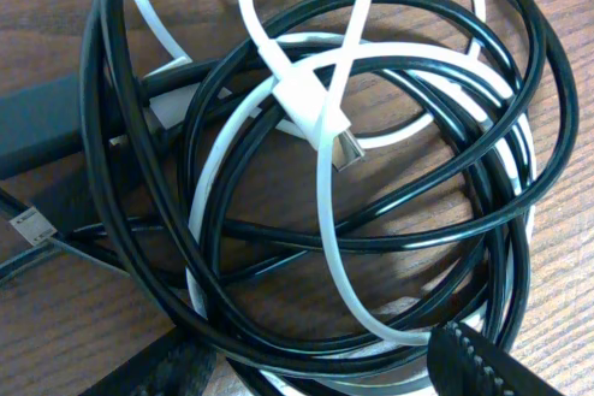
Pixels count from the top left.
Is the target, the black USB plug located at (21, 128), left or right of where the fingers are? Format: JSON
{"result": "left"}
